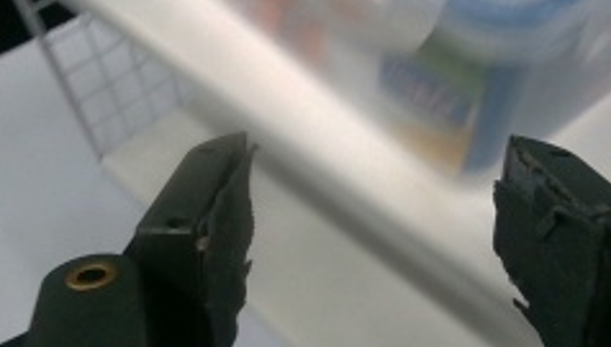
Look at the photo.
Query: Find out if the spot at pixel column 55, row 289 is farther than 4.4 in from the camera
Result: No.
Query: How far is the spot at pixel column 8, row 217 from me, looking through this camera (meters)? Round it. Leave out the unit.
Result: 0.42
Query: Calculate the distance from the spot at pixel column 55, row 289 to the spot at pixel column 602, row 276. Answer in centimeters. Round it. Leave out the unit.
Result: 7
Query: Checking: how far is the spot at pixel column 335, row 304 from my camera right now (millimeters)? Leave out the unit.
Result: 350
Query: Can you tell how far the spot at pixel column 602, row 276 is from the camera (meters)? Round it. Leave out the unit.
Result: 0.07
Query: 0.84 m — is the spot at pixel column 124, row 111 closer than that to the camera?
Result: Yes.
